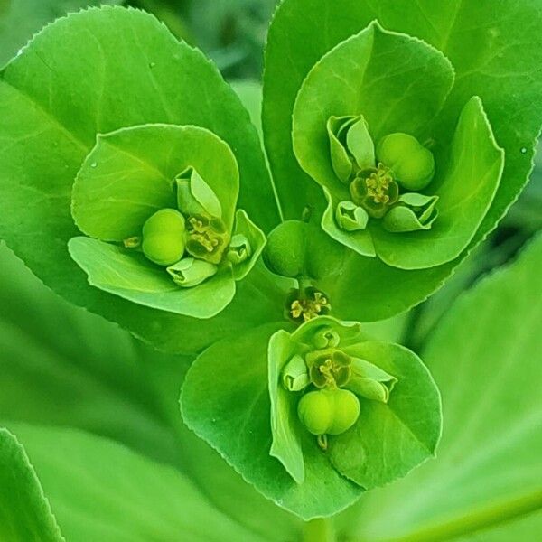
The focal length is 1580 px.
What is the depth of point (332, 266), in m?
0.085
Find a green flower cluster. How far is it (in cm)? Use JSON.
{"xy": [164, 219], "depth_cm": 8.3}
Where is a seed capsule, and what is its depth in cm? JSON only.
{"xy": [329, 411], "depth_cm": 8.3}
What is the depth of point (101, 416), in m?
0.104
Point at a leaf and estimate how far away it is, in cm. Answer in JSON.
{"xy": [285, 429], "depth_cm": 8.1}
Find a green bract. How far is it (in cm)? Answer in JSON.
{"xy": [397, 155], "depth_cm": 8.5}
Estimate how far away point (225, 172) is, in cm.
8.3
